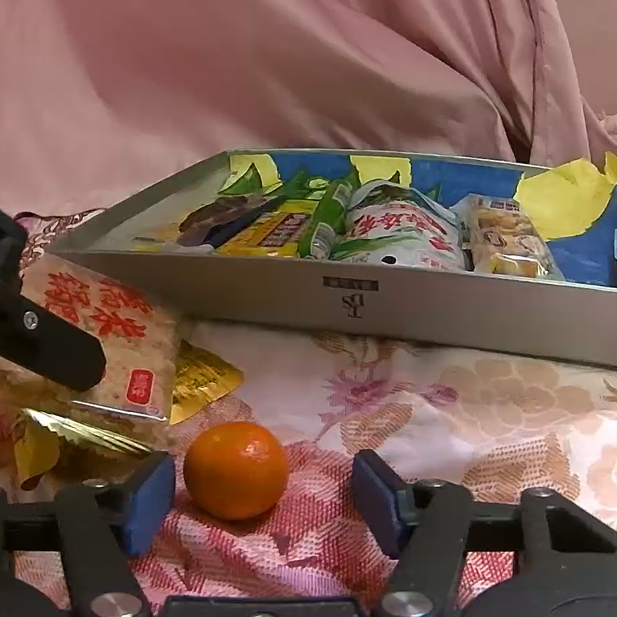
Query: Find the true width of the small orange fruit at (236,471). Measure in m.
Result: My estimate is 0.033 meters.
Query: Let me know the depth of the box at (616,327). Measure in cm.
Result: About 16.5 centimeters from the camera.
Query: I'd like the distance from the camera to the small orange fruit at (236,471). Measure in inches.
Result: It's 5.9 inches away.
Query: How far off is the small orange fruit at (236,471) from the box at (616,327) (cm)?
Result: They're about 16.0 centimeters apart.
